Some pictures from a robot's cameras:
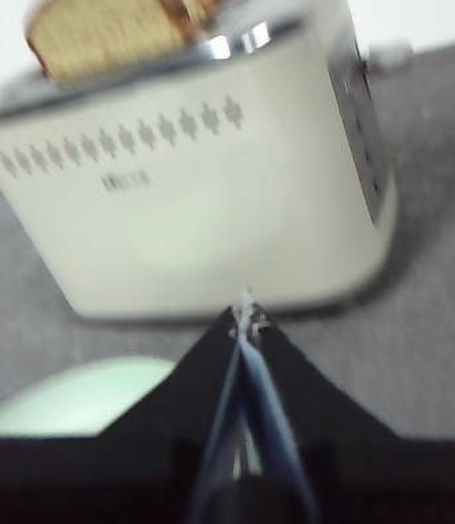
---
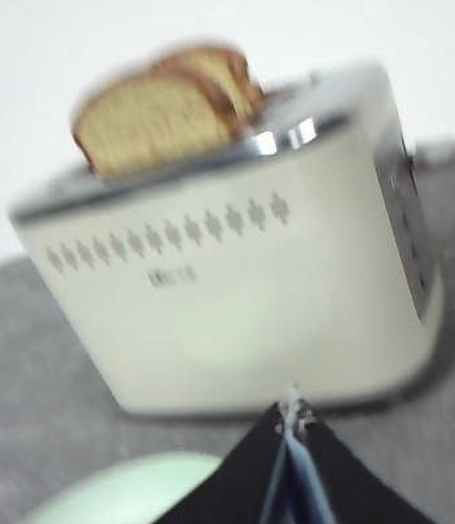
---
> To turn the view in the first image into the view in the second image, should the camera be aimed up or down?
up
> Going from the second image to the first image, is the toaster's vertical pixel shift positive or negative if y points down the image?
negative
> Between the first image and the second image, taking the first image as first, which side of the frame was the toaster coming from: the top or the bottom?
the top
